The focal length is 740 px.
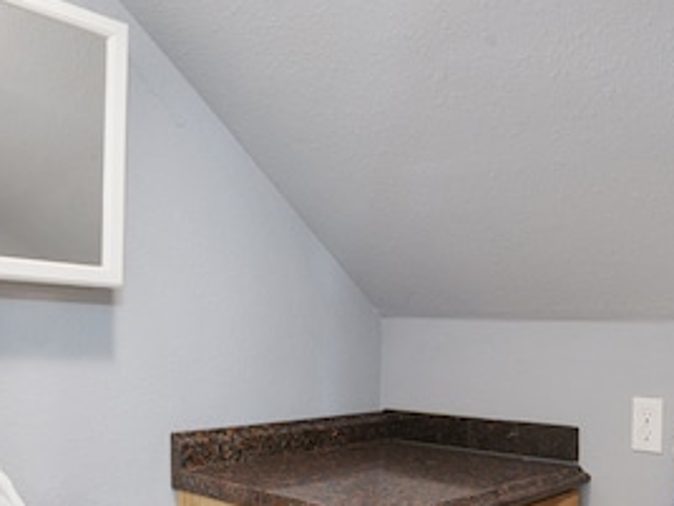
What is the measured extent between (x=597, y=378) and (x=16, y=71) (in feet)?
4.13

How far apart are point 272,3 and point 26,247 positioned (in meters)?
0.61

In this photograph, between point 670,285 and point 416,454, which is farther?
point 416,454

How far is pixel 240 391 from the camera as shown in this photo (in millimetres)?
1738

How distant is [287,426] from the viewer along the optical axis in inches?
70.6

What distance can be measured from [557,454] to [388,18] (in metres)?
1.00

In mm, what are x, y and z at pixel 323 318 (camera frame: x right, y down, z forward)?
(-24, 173, 1931)

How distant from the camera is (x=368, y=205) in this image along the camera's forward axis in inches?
67.9

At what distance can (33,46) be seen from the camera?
4.80ft

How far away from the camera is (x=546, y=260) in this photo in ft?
5.10

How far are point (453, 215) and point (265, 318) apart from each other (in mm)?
515

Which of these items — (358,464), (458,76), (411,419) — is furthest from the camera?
(411,419)

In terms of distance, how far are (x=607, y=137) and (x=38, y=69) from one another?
1.00 m

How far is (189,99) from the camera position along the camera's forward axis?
1718mm

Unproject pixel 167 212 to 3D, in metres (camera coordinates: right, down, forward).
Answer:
(-0.33, -0.07, 1.65)

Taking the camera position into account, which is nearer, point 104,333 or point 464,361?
point 104,333

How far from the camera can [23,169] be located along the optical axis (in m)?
1.45

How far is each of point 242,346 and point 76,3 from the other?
0.74 meters

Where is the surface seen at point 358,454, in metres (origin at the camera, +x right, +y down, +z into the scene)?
(0.06, 0.50, 1.81)

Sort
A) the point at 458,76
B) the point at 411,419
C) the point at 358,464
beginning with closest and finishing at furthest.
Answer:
1. the point at 458,76
2. the point at 358,464
3. the point at 411,419

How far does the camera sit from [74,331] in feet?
4.97

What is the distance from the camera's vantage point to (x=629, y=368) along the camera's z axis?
1522 millimetres

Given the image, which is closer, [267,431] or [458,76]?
[458,76]
